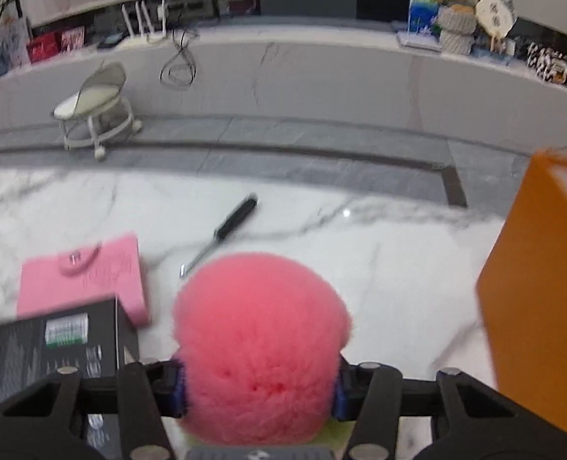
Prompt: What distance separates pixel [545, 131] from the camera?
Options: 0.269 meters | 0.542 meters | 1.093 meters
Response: 1.093 meters

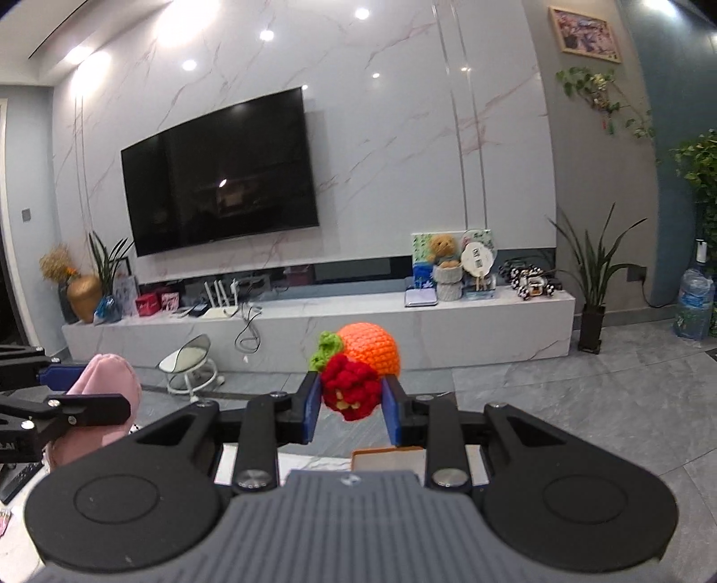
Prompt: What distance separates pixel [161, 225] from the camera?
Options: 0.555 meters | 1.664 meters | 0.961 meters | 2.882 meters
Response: 1.664 meters

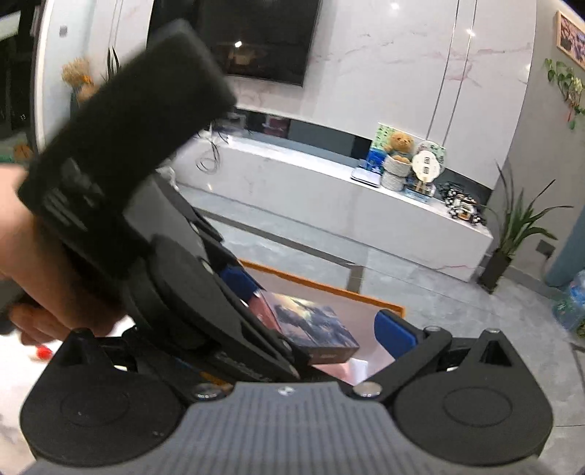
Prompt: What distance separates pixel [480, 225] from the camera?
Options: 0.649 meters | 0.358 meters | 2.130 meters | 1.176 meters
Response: 1.176 meters

